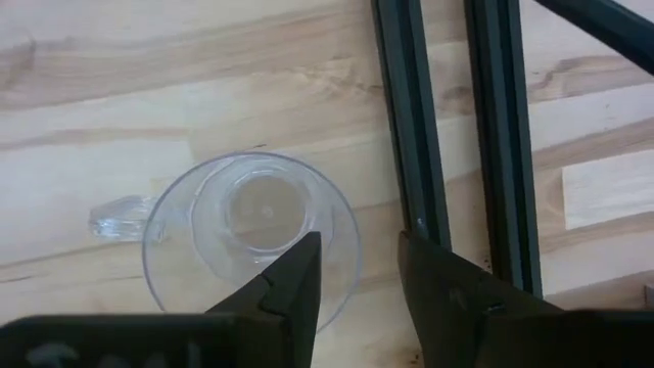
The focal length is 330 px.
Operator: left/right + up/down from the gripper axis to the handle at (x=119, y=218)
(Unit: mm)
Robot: 128 millimetres to the left / 26 millimetres down
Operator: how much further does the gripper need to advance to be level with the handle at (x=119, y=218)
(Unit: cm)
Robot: 7.1 centimetres
